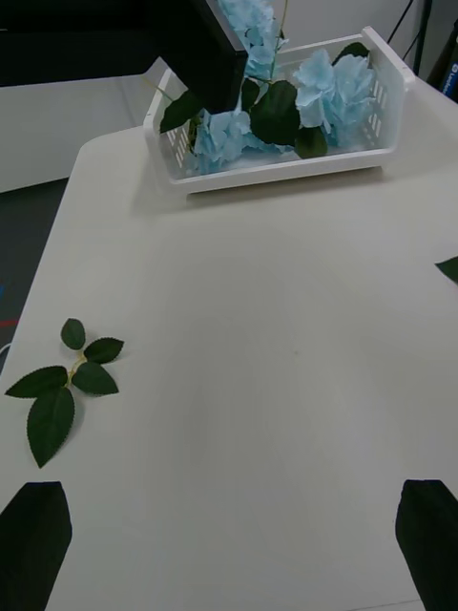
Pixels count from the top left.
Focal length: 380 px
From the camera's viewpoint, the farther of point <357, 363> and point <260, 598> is point <357, 363>.
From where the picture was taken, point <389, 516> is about 10.6 in away.
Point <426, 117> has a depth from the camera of 25.0 in.
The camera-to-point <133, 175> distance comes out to 27.2 in.
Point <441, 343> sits 13.8 in from the camera.
